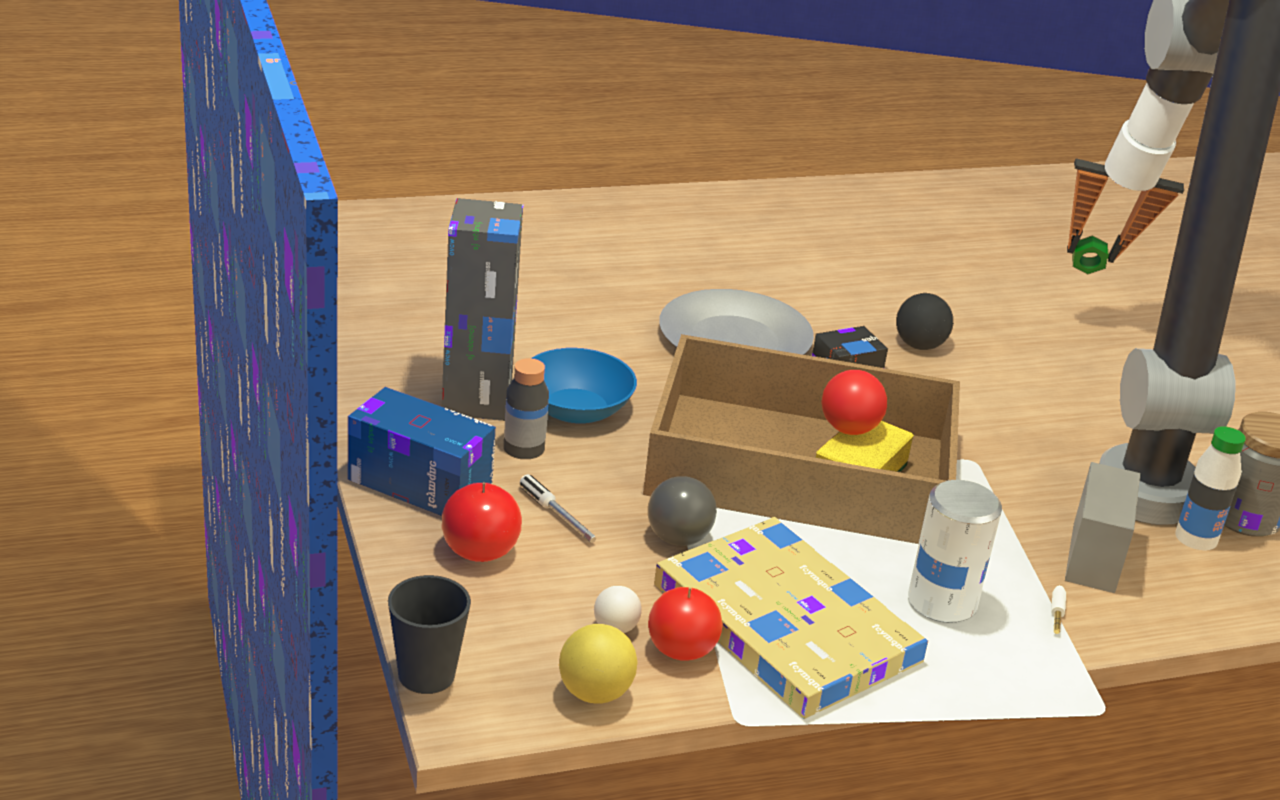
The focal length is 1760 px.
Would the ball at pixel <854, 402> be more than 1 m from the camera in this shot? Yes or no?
yes
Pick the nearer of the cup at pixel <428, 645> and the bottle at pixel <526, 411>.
cup
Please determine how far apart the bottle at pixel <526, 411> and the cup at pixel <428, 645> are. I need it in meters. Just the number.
0.37
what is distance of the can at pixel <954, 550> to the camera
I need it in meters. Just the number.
1.59
